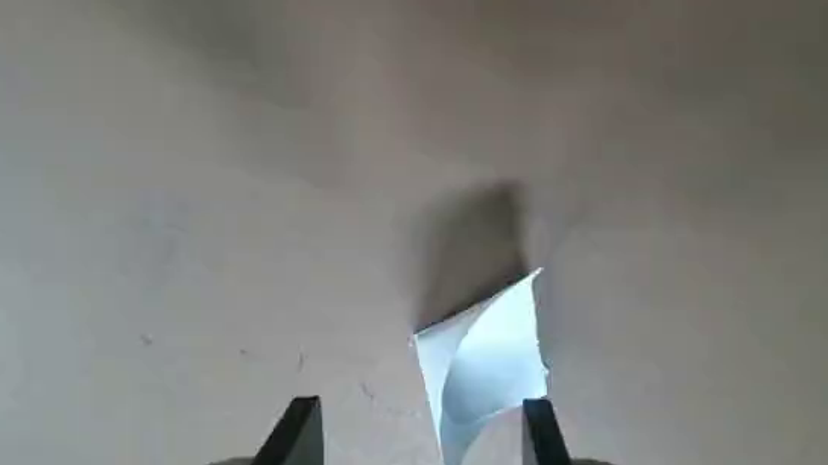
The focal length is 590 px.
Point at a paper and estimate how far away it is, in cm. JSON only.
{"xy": [480, 363], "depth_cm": 21.6}
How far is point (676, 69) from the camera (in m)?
0.20
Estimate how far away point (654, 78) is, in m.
0.20
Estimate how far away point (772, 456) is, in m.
0.25
